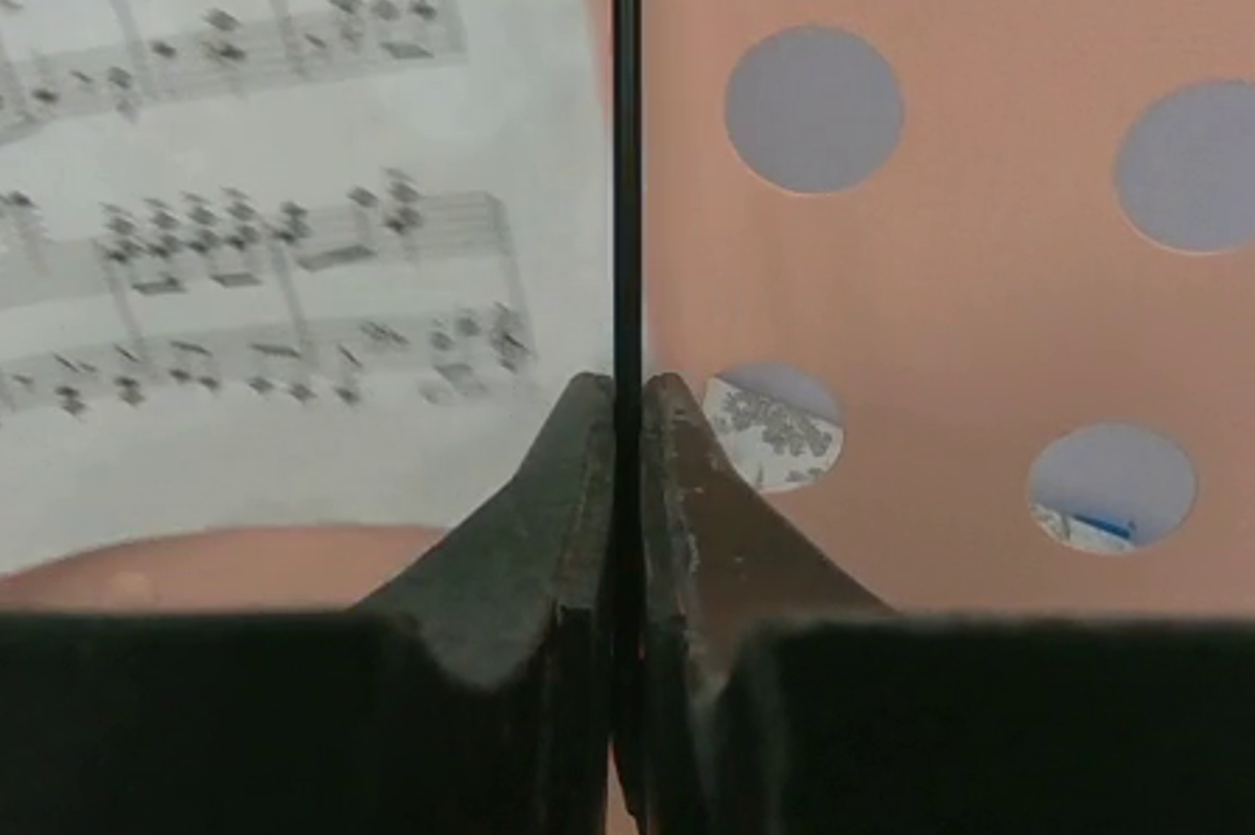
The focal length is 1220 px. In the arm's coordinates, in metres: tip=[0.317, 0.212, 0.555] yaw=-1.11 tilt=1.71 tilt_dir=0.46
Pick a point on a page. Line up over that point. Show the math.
Page: pixel (26, 172)
Spot straight below the gripper: (629, 398)
Error right in the image ≈ -0.077 m
Error up in the image ≈ 0.021 m
Image right, in the arm's axes = (cos(yaw), sin(yaw)) = (cos(-1.11), sin(-1.11)) = (0.445, -0.896)
Image up, in the arm's axes = (-sin(yaw), cos(yaw)) = (0.896, 0.445)
Move = error right * image right + error up * image up = -0.077 * (0.445, -0.896) + 0.021 * (0.896, 0.445) = (-0.015, 0.078) m
Goal = tip + move = (0.317, 0.212) + (-0.015, 0.078) = (0.302, 0.290) m
Length of the move = sqrt((-0.015)^2 + 0.078^2) = 0.079 m
Already lined up (within 0.02 m)? 0.079 >= 0.02, so no
